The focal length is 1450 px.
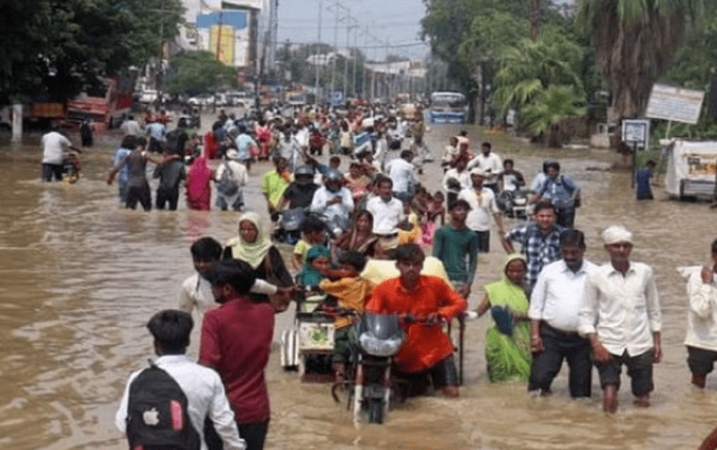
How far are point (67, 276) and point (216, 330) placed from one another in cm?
989

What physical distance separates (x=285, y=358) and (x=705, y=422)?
3091 mm

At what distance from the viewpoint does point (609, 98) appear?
43.1m

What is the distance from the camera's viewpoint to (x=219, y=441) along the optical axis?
5.88 metres

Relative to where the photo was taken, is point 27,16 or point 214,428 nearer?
point 214,428

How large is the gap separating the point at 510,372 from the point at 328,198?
515cm

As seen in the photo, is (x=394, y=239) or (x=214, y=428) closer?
(x=214, y=428)

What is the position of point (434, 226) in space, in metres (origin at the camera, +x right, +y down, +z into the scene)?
(0.97, 0.02, 18.38)

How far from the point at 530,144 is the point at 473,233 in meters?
45.6

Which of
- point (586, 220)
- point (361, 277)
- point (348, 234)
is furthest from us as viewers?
point (586, 220)

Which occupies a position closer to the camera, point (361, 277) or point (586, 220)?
point (361, 277)

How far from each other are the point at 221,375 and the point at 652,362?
439 centimetres

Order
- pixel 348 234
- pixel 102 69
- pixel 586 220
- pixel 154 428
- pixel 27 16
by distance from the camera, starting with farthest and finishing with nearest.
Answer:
pixel 102 69 → pixel 27 16 → pixel 586 220 → pixel 348 234 → pixel 154 428

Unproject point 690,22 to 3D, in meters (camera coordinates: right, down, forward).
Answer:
(9.32, -5.68, 40.59)

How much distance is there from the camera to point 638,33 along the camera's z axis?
131ft

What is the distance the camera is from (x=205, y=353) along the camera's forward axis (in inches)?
254

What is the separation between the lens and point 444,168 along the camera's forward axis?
29.4 meters

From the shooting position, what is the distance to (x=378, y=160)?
32750 mm

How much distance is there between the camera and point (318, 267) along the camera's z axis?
10555 millimetres

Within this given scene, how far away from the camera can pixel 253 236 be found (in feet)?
33.5

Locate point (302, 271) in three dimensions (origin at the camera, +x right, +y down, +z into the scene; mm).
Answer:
(-418, 348, 10891)

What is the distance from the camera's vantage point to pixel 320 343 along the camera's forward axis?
10273 millimetres

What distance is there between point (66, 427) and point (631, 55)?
32766 mm
